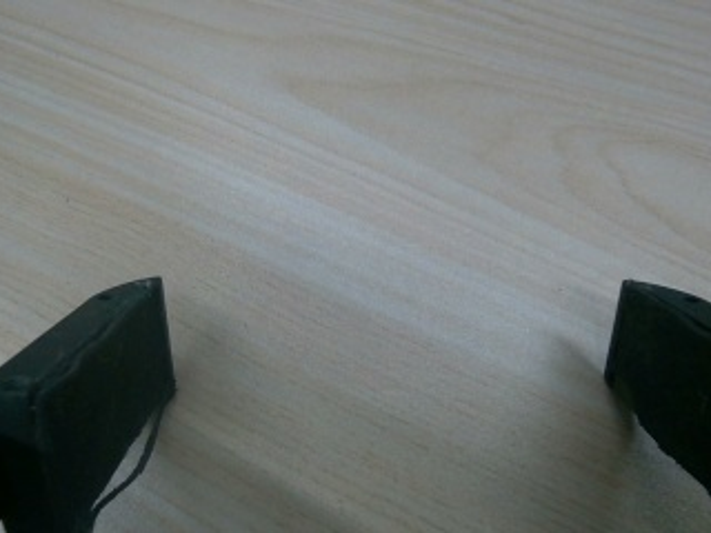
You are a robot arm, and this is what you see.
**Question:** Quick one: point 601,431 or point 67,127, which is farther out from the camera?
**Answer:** point 67,127

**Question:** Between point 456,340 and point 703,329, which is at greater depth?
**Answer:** point 456,340

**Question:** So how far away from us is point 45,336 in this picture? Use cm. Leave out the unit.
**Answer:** 6.4

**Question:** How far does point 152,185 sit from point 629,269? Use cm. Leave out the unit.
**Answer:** 11.8

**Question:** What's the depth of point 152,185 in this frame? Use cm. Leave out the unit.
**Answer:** 12.2

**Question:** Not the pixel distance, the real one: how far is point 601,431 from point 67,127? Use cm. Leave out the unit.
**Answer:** 15.1

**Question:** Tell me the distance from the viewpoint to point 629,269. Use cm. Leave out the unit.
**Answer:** 11.3

